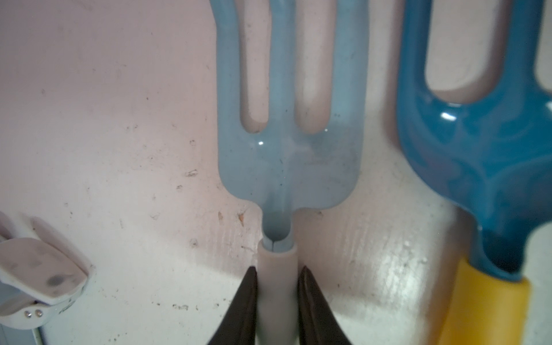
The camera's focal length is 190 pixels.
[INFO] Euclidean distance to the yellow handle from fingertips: 7.9cm
